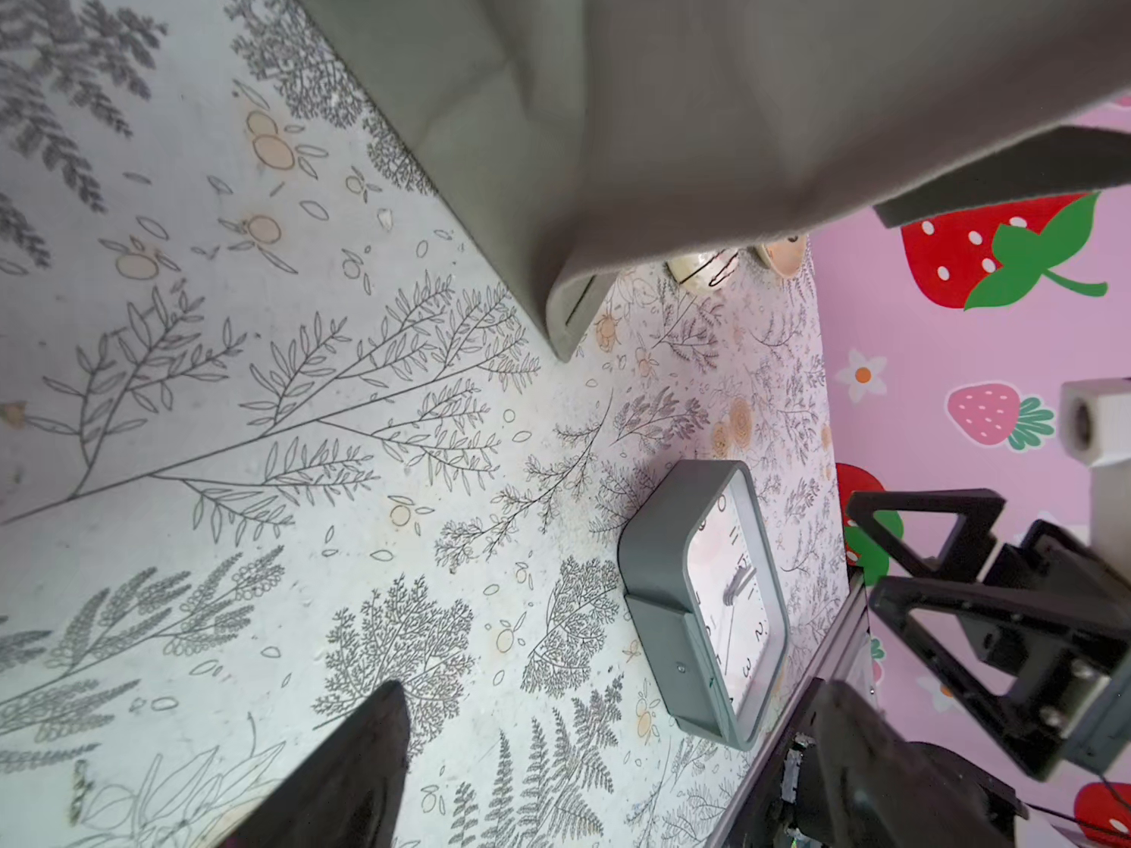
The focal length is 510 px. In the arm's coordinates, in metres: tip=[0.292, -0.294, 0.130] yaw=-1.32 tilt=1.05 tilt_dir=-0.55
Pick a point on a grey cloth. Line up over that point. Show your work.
Grey cloth: at (640, 101)
Where the gripper would land: (339, 618)
Gap right in the picture: about 0.036 m
Gap up in the picture: about 0.153 m
Picture right, in the arm's axes = (cos(yaw), sin(yaw)) = (cos(-1.32), sin(-1.32)) = (0.248, -0.969)
Picture up, in the arm's axes = (-sin(yaw), cos(yaw)) = (0.969, 0.248)
Move = gap right * picture right + gap up * picture up = 0.036 * (0.248, -0.969) + 0.153 * (0.969, 0.248) = (0.157, 0.003) m
New position = tip + move = (0.292, -0.294) + (0.157, 0.003) = (0.449, -0.291) m
Distance to move = sqrt(0.157^2 + 0.003^2) = 0.157 m
Lined up before the move (within 0.02 m)? 0.157 >= 0.02, so no
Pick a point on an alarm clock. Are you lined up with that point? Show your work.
Alarm clock: at (721, 603)
Where the gripper would land: (339, 618)
Gap right in the picture: about 0.204 m
Gap up in the picture: about -0.019 m, after correcting for the viewing angle (in raw pixels, the point is above the landing spot)
Picture right, in the arm's axes = (cos(yaw), sin(yaw)) = (cos(-1.32), sin(-1.32)) = (0.248, -0.969)
Picture up, in the arm's axes = (-sin(yaw), cos(yaw)) = (0.969, 0.248)
Move = gap right * picture right + gap up * picture up = 0.204 * (0.248, -0.969) + (-0.019) * (0.969, 0.248) = (0.032, -0.202) m
New position = tip + move = (0.292, -0.294) + (0.032, -0.202) = (0.324, -0.496) m
Distance to move = sqrt(0.032^2 + (-0.202)^2) = 0.205 m
Lined up (within 0.02 m)? 0.205 >= 0.02, so no
